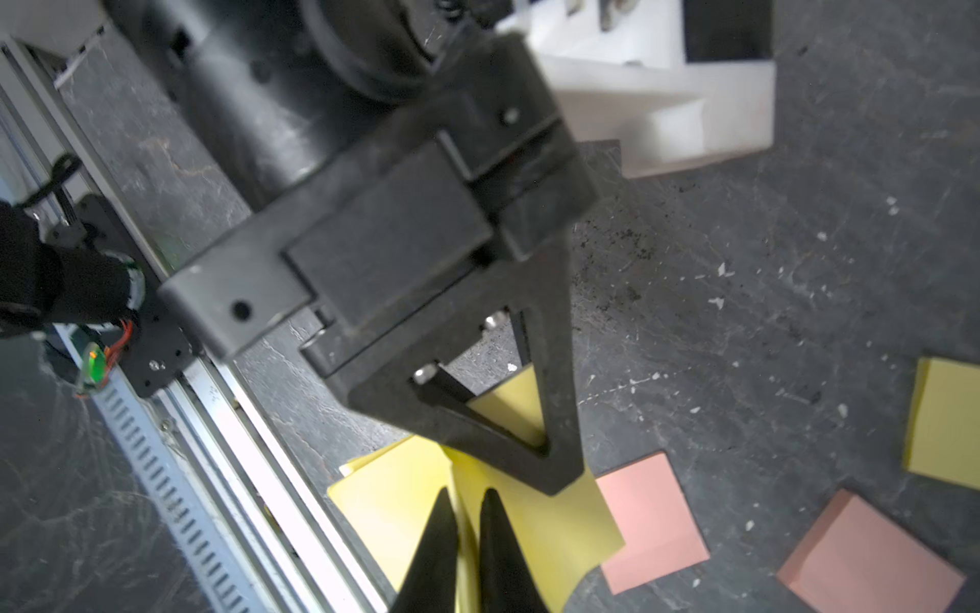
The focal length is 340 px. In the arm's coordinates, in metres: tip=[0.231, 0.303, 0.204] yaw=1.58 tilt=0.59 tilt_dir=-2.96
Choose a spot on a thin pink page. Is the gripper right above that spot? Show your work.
Thin pink page: pixel (641, 488)
Going straight down, the gripper lands at: (474, 503)
Offset right in the picture ≈ 0.108 m
Offset up in the picture ≈ -0.059 m (measured in the arm's xy plane; from this camera angle, the point appears above the landing spot)
Picture right, in the arm's axes = (cos(yaw), sin(yaw)) = (cos(1.58), sin(1.58)) = (-0.009, 1.000)
Picture up, in the arm's axes = (-sin(yaw), cos(yaw)) = (-1.000, -0.009)
Move = offset right × picture right + offset up × picture up = 0.108 × (-0.009, 1.000) + (-0.059) × (-1.000, -0.009) = (0.058, 0.109) m
Goal = tip + move = (0.231, 0.303) + (0.058, 0.109) = (0.289, 0.412) m
Distance to move = √(0.058² + 0.109²) = 0.123 m
Lined up (within 0.02 m)? 0.123 ≥ 0.02, so no
